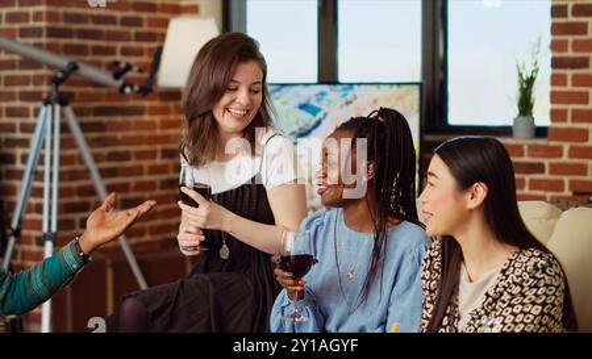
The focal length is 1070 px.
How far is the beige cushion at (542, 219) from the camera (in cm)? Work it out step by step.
Edges: (518, 202), (557, 221)
True span: about 8.7 cm
Span in pixels = sqrt((557 - 518)^2 + (221 - 202)^2) = 43 px
Depth = focal length * true span / span in pixels = 1070 * 8.7 / 43 = 216.5 cm
